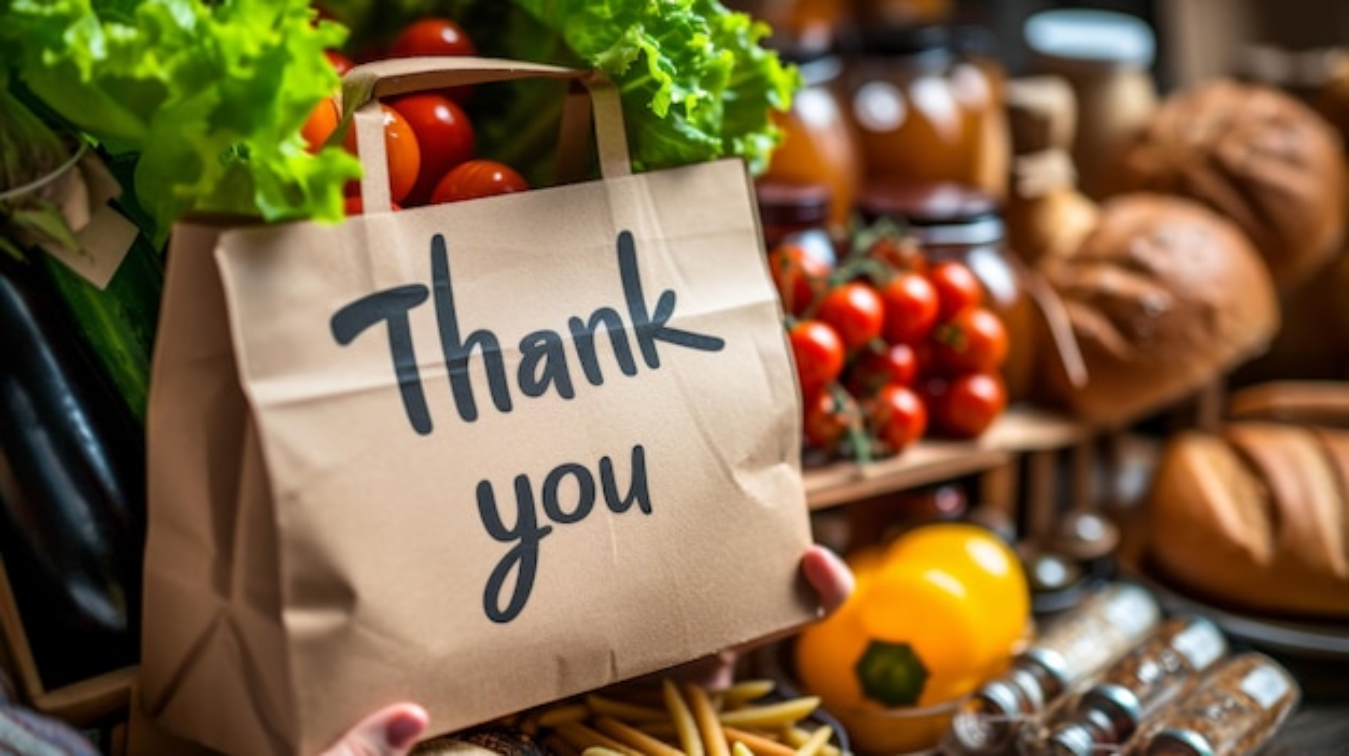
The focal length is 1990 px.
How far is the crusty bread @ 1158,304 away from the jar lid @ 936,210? 14.4 centimeters
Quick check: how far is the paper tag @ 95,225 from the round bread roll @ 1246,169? 74.5 centimeters
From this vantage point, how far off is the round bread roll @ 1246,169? 126.1 centimeters
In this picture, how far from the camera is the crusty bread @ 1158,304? 113.7 centimeters
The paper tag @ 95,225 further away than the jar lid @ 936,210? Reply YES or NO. NO
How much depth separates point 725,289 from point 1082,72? 46.1 centimeters
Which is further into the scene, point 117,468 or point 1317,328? point 1317,328
